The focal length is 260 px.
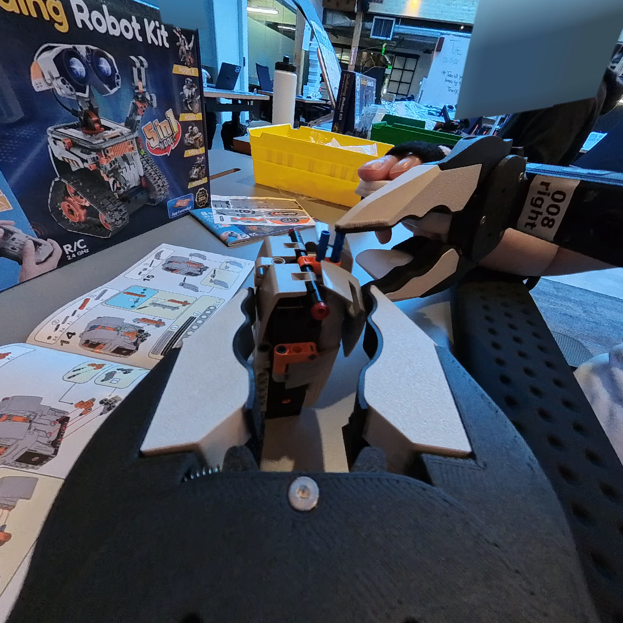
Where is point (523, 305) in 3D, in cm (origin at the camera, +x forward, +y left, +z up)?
(31.3, -25.4, 0.7)

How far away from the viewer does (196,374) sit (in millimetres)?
81

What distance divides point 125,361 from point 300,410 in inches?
5.49

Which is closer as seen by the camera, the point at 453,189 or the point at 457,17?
the point at 453,189

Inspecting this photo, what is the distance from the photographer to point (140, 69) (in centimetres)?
27.9

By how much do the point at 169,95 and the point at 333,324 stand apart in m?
0.38

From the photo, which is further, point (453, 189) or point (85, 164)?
point (85, 164)

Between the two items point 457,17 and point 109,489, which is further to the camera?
point 457,17

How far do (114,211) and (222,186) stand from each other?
0.28 meters

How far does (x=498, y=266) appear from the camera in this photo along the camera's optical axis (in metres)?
0.34

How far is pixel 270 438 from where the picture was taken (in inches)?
6.95

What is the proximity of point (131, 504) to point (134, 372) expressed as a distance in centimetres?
16.2

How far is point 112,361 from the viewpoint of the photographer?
0.20 m

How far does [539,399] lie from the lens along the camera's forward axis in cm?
20.7

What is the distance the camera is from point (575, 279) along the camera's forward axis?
82.96 inches

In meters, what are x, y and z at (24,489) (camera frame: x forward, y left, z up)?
(0.132, 0.145, -0.090)

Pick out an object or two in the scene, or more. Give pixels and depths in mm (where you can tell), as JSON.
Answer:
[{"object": "yellow bin", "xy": [303, 161], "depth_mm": 526}, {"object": "sticker sheet", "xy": [260, 212], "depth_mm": 466}, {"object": "robot kit box", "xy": [94, 135], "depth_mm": 263}, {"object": "green bin", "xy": [415, 131]}, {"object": "grey table", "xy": [188, 235], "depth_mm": 372}, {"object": "open instruction booklet", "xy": [117, 320], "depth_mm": 224}]

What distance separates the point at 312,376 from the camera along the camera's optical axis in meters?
0.15
